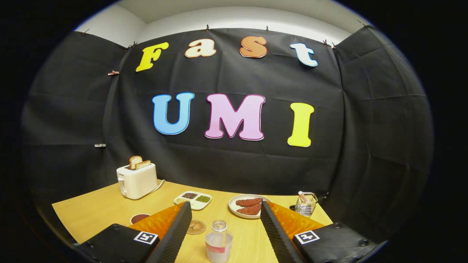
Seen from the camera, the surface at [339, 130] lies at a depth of 79 cm.
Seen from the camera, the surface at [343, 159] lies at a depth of 74 cm.
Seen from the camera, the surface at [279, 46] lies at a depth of 86 cm.
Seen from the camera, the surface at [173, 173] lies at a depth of 85 cm.
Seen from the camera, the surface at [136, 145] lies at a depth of 89 cm.
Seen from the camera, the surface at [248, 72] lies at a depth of 86 cm.
